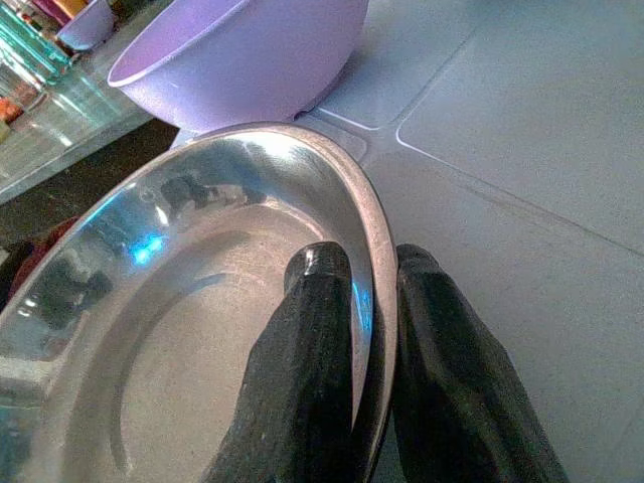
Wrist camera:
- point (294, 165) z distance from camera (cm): 14.3
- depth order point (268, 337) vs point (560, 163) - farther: point (560, 163)
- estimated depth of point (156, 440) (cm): 14.1
